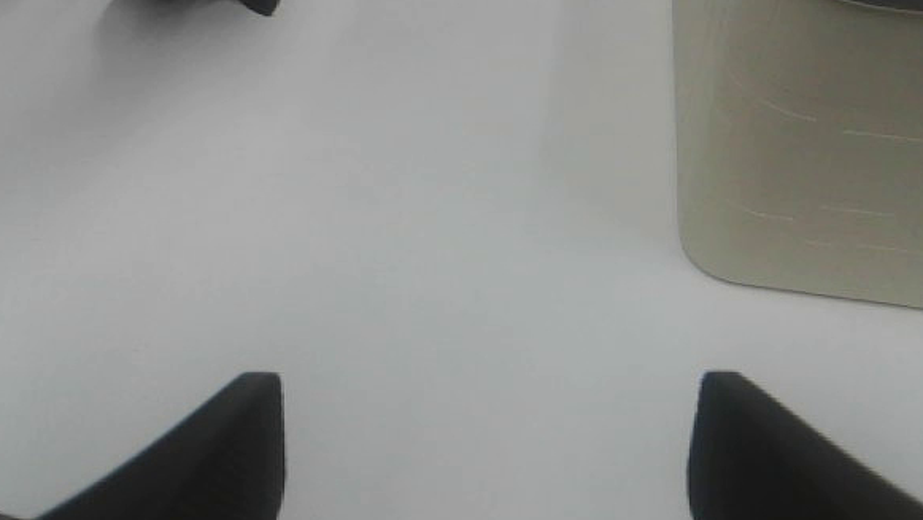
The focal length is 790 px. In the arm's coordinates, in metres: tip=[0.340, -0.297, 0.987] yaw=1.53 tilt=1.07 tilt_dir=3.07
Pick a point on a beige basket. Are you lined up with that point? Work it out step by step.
Beige basket: at (838, 139)
Spot straight below the gripper: below the image
Offset right in the image: about 0.160 m
Offset up in the image: about 0.195 m
Image right, in the arm's axes = (cos(yaw), sin(yaw)) = (cos(1.53), sin(1.53)) = (0.041, 0.999)
Image up, in the arm's axes = (-sin(yaw), cos(yaw)) = (-0.999, 0.041)
Move = offset right * image right + offset up * image up = 0.160 * (0.041, 0.999) + 0.195 * (-0.999, 0.041) = (-0.188, 0.168) m
Target = tip + move = (0.340, -0.297) + (-0.188, 0.168) = (0.152, -0.129) m
Length of the move = sqrt((-0.188)^2 + 0.168^2) = 0.252 m
Lined up (within 0.02 m)? 0.252 >= 0.02, so no
